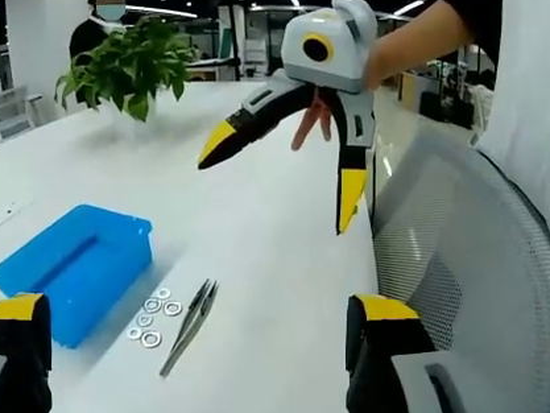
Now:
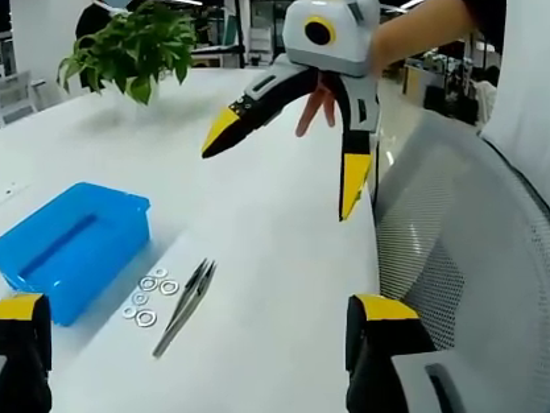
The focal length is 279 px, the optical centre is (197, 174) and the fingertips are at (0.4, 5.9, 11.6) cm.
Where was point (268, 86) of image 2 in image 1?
[265, 100]
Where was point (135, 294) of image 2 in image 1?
[139, 316]
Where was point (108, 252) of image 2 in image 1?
[112, 275]
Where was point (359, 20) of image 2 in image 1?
[356, 37]
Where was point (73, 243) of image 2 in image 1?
[76, 265]
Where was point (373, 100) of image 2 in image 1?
[369, 116]
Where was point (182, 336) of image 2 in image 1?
[187, 356]
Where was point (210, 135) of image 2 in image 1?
[206, 147]
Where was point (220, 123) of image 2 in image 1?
[217, 136]
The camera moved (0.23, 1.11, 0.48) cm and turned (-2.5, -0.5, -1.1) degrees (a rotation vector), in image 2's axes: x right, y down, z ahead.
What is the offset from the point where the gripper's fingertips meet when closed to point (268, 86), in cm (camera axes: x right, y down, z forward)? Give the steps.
In image 1: (265, 100)
Lens distortion: too large to triangulate
Depth by eye ≈ 24.1 cm
Right of the camera ≈ 6.5 cm
Down from the camera ≈ -8.0 cm
From the fingertips = (right, down, depth) - fingertips = (6.5, -8.0, 24.1) - (0.4, 5.9, 11.6) = (6.1, -13.9, 12.5) cm
Between the fingers? no
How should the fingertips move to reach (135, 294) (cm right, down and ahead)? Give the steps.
In image 1: (139, 316)
Lens distortion: too large to triangulate
Depth by eye ≈ 24.8 cm
Right of the camera ≈ -6.0 cm
Down from the camera ≈ 11.7 cm
From the fingertips = (right, down, depth) - fingertips = (-6.0, 11.7, 24.8) - (0.4, 5.9, 11.6) = (-6.4, 5.8, 13.2) cm
Between the fingers? no
